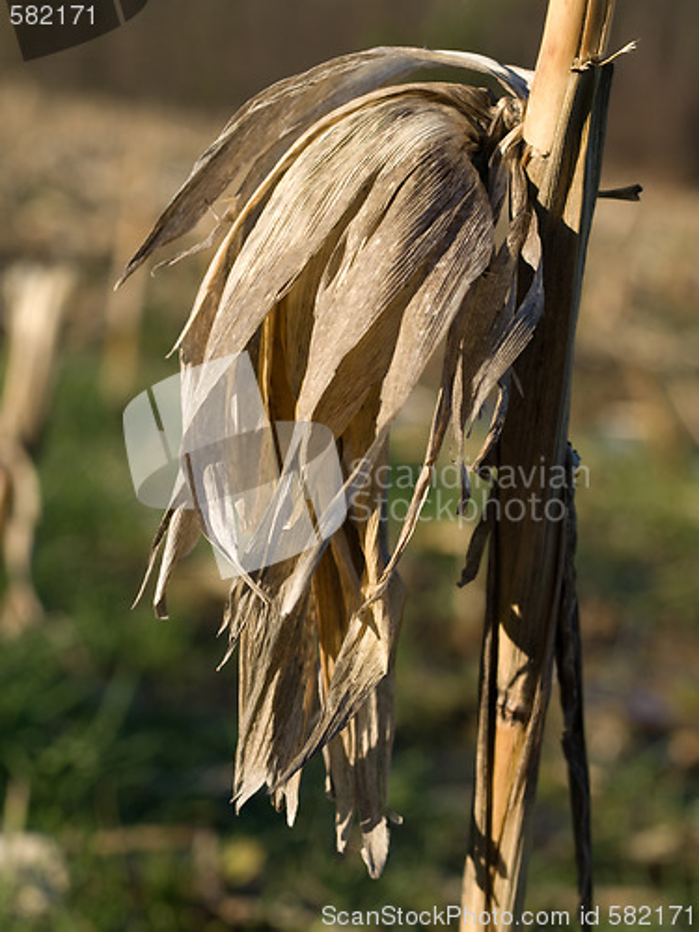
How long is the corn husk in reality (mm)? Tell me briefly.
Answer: Approximately 250 mm.
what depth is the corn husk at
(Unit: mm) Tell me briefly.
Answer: It's about 502 mm away.
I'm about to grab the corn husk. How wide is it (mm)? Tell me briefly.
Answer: 106 mm, roughly.
